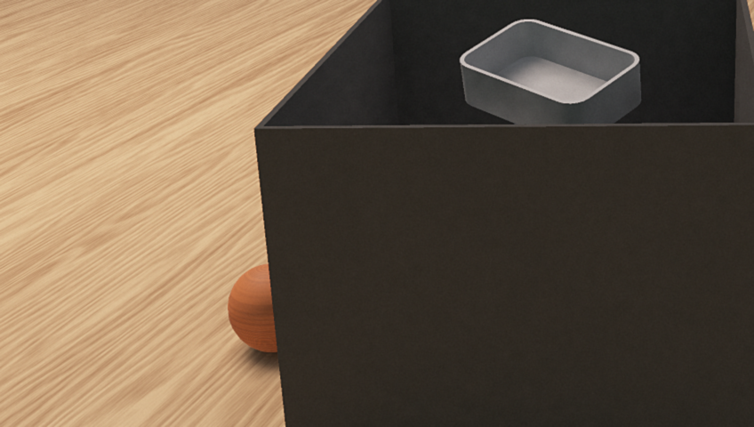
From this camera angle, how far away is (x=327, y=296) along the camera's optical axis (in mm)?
842

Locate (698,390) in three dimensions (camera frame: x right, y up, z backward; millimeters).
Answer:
(193, -106, -814)

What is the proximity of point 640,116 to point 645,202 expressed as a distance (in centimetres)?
40.1

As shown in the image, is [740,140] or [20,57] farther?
[20,57]

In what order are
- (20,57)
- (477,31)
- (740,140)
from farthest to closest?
(20,57)
(477,31)
(740,140)

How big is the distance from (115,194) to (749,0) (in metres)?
1.093

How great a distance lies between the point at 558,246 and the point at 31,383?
0.431 meters

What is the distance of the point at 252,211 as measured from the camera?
1.324m

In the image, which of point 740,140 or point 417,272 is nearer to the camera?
point 740,140

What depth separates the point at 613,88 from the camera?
975mm

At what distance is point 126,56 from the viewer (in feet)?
6.513

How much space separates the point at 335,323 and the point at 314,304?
0.018 metres

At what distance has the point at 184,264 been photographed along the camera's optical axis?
1.206 metres

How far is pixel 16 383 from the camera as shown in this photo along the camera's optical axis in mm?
1008

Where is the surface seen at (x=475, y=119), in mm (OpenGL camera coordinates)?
(87, 83, -1197)

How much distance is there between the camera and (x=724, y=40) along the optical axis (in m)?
1.129

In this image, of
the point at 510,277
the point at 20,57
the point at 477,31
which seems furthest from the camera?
the point at 20,57

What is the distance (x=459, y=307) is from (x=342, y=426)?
0.386 feet

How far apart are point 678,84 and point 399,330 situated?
43.2cm

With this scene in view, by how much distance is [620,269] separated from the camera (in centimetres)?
79.7

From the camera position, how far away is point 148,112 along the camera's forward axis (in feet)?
5.540

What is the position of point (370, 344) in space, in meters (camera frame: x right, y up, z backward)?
(-0.004, -0.082, -0.848)
